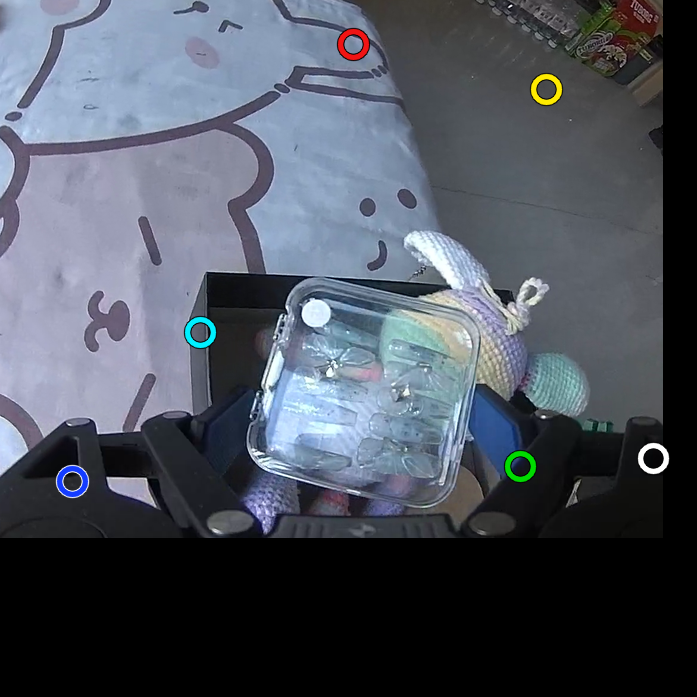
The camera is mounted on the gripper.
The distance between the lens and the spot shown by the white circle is 7.3 cm.
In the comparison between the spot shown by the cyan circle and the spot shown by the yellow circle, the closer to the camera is the spot shown by the cyan circle.
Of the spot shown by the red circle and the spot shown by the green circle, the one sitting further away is the spot shown by the red circle.
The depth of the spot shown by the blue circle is 6.4 cm.
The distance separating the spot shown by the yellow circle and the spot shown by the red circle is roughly 82.6 cm.
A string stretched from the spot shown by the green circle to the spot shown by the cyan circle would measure 16.5 cm.
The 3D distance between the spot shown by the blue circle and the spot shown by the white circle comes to 11.8 cm.
